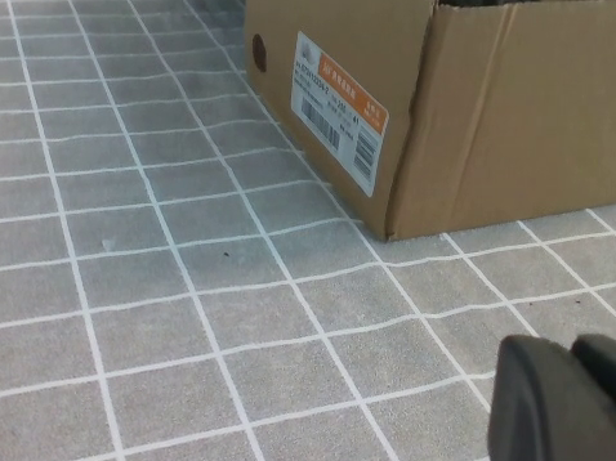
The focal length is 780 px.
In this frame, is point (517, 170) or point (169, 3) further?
point (169, 3)

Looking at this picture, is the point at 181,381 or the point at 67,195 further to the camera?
the point at 67,195

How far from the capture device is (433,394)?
0.316m

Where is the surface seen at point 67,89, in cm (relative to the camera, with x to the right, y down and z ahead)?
(-14.4, -8.5, 46.5)

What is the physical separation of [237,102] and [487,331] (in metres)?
0.218

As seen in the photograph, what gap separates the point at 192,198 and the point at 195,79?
133 millimetres

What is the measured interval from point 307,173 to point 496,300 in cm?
12.4

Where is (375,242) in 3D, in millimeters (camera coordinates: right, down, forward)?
(34, 6, 396)

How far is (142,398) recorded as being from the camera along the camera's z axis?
291 millimetres

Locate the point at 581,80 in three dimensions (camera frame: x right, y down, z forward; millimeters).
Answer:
(131, -72, 387)

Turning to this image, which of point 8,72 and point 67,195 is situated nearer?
point 67,195

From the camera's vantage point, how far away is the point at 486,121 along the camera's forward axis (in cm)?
37.8

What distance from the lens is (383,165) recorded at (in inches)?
15.11

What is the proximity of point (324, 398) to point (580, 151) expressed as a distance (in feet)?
0.680

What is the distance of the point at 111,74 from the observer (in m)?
0.489

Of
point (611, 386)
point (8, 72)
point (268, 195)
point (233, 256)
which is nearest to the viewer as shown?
point (611, 386)

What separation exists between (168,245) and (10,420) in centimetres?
11.5

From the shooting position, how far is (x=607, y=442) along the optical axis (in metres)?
0.083

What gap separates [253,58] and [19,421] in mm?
290

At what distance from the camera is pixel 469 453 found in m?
0.294

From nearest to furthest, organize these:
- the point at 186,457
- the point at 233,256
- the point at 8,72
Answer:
the point at 186,457 → the point at 233,256 → the point at 8,72

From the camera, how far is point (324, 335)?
1.096ft

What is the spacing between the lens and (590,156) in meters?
0.426
